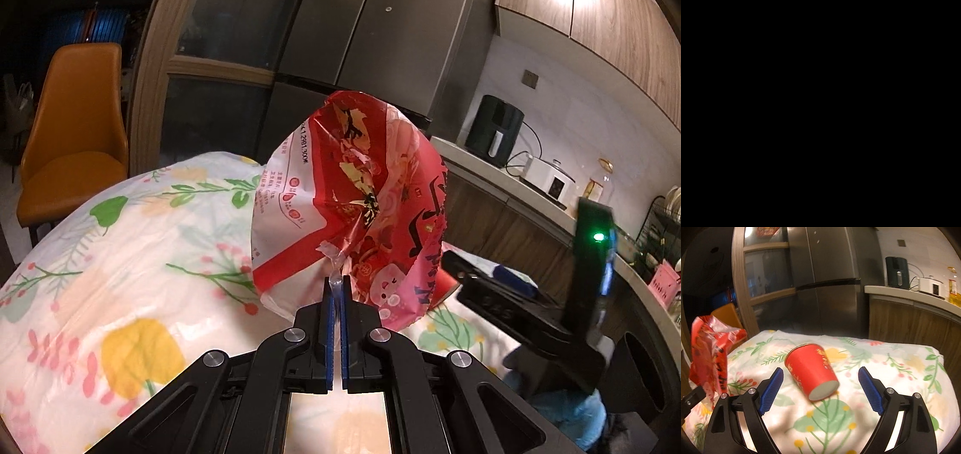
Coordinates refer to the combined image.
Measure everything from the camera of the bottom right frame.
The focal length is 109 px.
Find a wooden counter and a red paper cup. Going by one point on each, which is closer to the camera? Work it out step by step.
Wooden counter: at (908, 297), depth ≈ 43.0 cm
Red paper cup: at (811, 372), depth ≈ 13.8 cm
Compare the depths: 13.8 < 43.0
Closer to the camera: red paper cup
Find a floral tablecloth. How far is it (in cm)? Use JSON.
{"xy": [882, 370], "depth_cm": 19.5}
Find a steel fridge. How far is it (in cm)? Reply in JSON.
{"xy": [826, 279], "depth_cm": 69.0}
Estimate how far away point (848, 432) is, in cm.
10.1
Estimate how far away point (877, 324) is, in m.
0.695
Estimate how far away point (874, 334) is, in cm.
75.1
